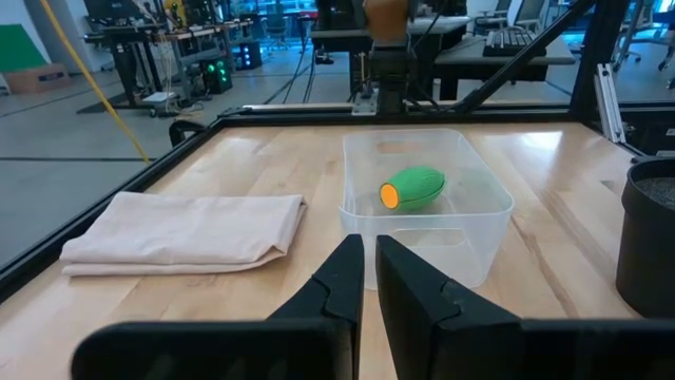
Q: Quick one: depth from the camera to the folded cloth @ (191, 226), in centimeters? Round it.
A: 37 cm from the camera.
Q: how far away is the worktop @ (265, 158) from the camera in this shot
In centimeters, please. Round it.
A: Roughly 57 cm from the viewpoint.
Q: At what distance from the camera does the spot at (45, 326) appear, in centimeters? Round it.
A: Approximately 28 cm.
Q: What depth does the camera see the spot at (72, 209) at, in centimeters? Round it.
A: It's 202 cm away.
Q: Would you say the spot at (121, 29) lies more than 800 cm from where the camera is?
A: No.
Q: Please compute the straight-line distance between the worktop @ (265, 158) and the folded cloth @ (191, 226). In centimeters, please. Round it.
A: Looks like 22 cm.
